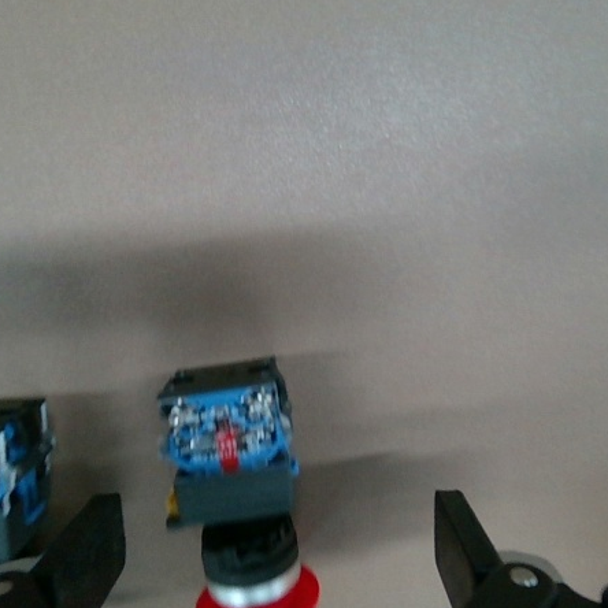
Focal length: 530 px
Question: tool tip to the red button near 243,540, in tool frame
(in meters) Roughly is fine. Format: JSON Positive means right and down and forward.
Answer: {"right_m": -0.01, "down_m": 0.01, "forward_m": -0.01}

